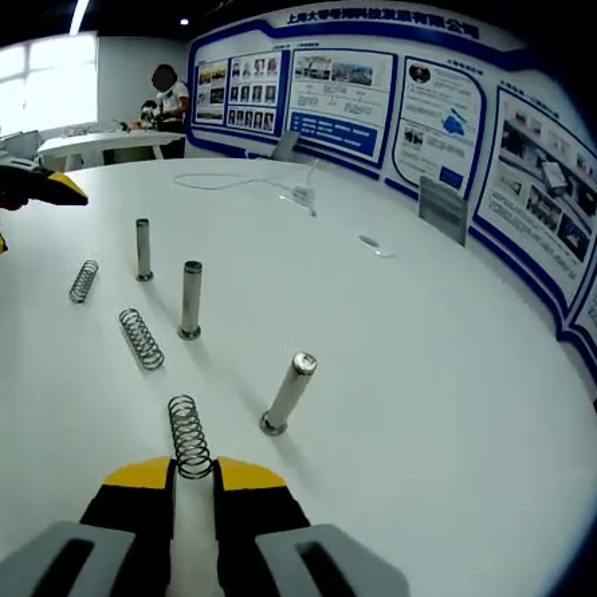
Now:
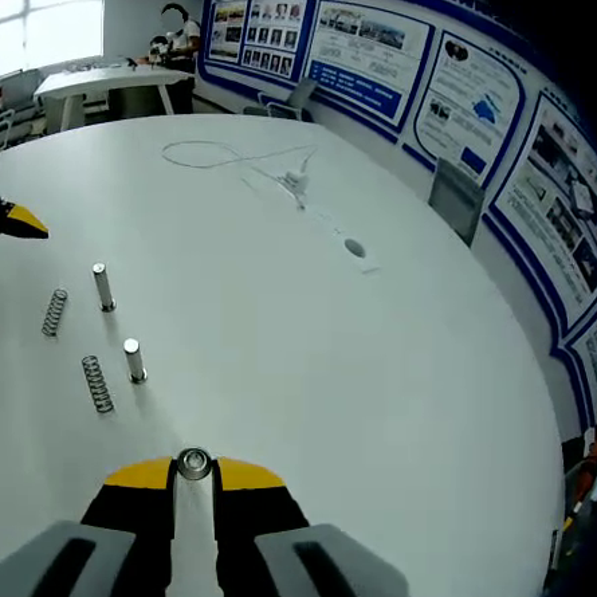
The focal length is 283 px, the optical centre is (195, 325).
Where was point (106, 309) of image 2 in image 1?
[143, 278]
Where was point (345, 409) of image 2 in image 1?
[410, 358]
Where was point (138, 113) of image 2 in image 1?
hidden
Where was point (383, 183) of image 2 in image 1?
[376, 202]
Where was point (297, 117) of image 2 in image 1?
hidden
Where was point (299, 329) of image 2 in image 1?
[343, 294]
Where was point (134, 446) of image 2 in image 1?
[193, 405]
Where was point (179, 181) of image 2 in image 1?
[195, 197]
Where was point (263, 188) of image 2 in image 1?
[274, 202]
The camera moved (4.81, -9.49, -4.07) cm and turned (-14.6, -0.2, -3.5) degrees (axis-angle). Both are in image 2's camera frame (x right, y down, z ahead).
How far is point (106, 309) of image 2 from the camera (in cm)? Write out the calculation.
Same point in image 1: (143, 278)
Lens distortion: small
Without the rotation = (143, 278) rotated by (14.6, 0.2, 3.5) degrees = (145, 195)
Disparity in y = 195 − 309 = -114 px
Pixels from centre = 195 − 325 = -130 px
Depth = (focal length × move down − pixels from centre × move ahead) / disparity = (283 × (-9.49) − (-130) × (-4.07)) / (-114) = (-2685.67 − 529.1) / (-114) = -3214.77 / (-114) = 28.2 cm
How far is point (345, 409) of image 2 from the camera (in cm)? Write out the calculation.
Same point in image 1: (410, 358)
Lens distortion: too large to triangulate
Estimated depth ≈ 24.7 cm
